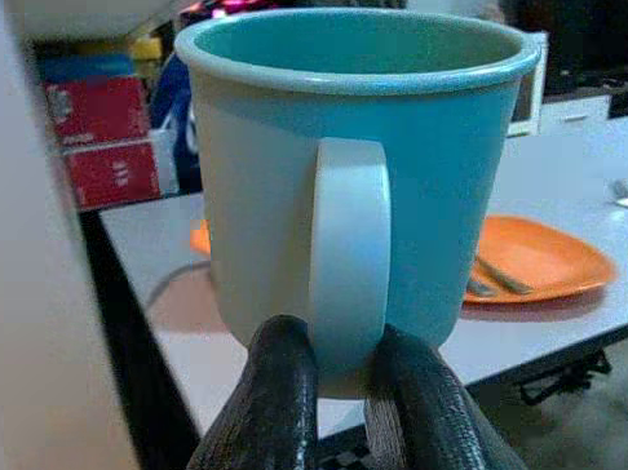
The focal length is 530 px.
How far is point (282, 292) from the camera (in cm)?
12.3
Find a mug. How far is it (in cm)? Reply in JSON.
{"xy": [352, 127], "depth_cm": 9.6}
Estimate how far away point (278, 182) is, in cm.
10.7
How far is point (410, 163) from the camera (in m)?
0.101
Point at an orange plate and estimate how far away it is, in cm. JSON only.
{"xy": [535, 253], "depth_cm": 53.3}
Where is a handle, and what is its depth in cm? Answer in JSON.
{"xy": [352, 191], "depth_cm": 8.6}
